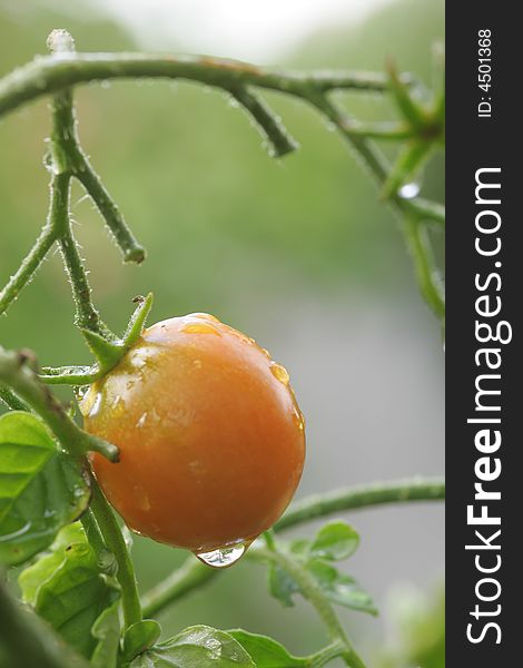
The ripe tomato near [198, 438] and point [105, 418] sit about 13 millimetres from each other.
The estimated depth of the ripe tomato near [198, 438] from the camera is 202 millimetres.
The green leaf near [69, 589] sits 202 millimetres from the camera.
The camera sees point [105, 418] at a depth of 206 millimetres.
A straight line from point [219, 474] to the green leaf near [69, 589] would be 25 millimetres long.
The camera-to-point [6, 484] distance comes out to 196 millimetres.
